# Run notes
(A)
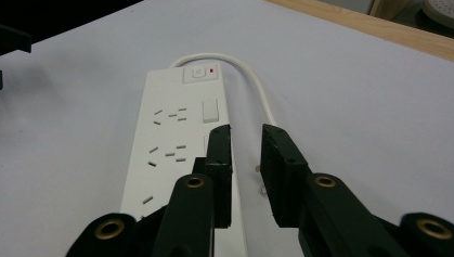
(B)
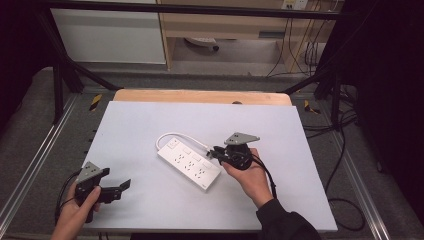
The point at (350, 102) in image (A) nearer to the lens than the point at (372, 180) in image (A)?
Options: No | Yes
No
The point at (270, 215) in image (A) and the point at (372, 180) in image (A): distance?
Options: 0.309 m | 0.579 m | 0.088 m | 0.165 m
0.088 m
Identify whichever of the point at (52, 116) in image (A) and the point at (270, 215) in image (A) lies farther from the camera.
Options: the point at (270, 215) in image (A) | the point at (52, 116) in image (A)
the point at (52, 116) in image (A)
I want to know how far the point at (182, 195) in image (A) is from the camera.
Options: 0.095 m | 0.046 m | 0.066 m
0.066 m
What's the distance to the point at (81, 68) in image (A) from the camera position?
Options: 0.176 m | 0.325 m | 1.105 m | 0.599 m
0.325 m
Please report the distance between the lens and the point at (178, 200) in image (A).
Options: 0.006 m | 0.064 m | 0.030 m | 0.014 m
0.064 m
